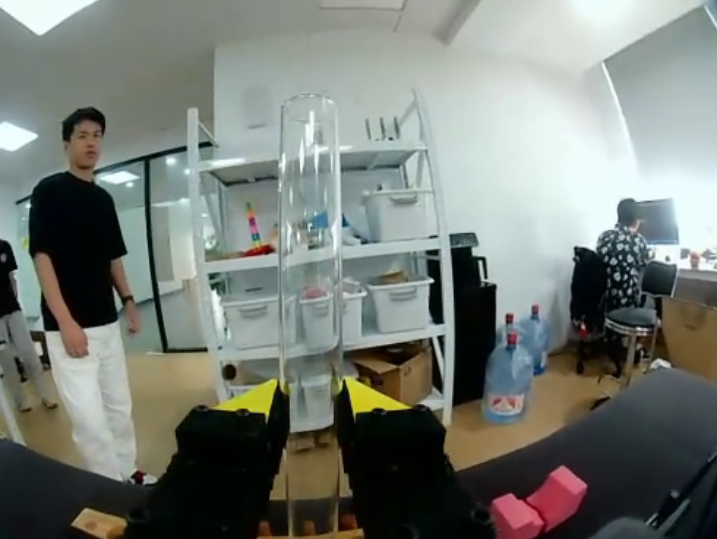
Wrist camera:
The spot at column 101, row 312 and the spot at column 565, row 324 differ in depth, and the closer of them is the spot at column 101, row 312.
The vector from the spot at column 531, row 424 to the spot at column 565, row 324 has a length of 3.8 ft.
Seen from the camera, of the spot at column 185, row 34 and the spot at column 180, row 284 the further one is the spot at column 180, row 284.
The estimated depth of the spot at column 531, row 424 from the camera is 4.4 ft.
The spot at column 502, row 150 is at a depth of 6.3 ft.
A straight line from the spot at column 502, row 150 to the spot at column 141, row 355 would be 13.1 ft long.
Along the camera's viewing axis, the spot at column 141, row 355 is 9.0 ft out.
The Euclidean distance from the spot at column 185, row 34 to the spot at column 180, row 284 measures 8.3 ft.
